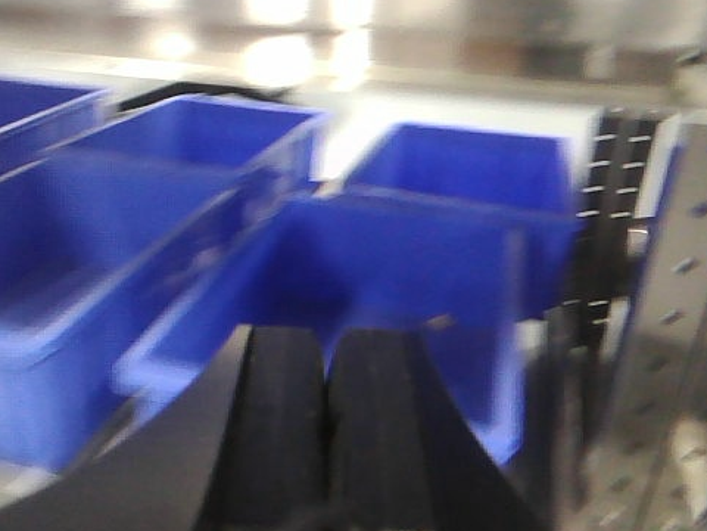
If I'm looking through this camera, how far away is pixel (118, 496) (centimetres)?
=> I'd say 7.0 cm.
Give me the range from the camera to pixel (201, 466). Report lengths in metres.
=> Around 0.077 m.
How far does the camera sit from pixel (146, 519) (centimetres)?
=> It's about 6.6 cm away.
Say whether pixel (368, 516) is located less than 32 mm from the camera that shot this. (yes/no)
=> no
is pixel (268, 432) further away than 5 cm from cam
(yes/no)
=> yes
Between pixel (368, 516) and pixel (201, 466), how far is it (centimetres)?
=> Around 1.8 cm, point to point.
